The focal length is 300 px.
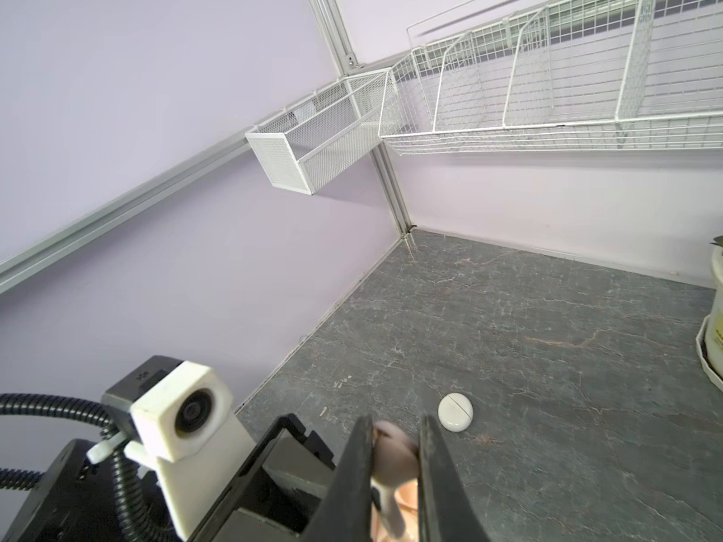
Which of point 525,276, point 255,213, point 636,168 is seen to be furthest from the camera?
point 255,213

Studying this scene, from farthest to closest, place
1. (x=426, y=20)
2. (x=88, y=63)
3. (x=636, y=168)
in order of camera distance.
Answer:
(x=426, y=20)
(x=88, y=63)
(x=636, y=168)

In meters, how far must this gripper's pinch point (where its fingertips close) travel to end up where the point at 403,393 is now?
0.44

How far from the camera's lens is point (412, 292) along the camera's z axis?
2.201 ft

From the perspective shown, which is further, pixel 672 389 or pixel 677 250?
pixel 677 250

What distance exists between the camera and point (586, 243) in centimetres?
53.5

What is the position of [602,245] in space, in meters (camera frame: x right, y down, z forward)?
(0.445, -0.045, 0.515)

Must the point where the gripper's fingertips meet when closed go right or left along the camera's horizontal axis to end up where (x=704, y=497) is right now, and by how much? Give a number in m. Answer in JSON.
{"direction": "right", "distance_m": 0.337}

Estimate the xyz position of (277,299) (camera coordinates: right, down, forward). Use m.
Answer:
(-0.178, 0.056, 0.691)

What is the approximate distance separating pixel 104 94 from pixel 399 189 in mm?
600

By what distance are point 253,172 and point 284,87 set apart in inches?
6.66

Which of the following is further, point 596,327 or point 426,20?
point 426,20

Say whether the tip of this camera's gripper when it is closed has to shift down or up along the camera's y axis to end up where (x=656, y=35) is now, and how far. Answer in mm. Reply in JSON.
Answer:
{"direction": "up", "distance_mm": 308}

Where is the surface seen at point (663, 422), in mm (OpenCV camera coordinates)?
(358, 169, 330)

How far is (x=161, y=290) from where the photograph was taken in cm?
55.9

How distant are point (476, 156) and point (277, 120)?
0.40 metres

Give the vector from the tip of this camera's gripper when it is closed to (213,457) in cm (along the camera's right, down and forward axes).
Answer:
(-9.1, 5.1, 8.9)

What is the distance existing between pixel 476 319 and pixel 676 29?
44.4 centimetres

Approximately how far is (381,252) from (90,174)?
0.60 m

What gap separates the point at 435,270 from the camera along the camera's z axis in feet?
2.27

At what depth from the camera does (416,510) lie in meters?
0.09

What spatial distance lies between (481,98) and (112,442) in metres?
0.61

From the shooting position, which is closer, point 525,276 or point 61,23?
point 61,23

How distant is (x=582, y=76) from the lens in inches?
15.65

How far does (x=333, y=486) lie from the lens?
0.223 feet

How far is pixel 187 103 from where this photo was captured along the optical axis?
1.723ft

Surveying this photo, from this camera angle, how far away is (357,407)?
526 mm
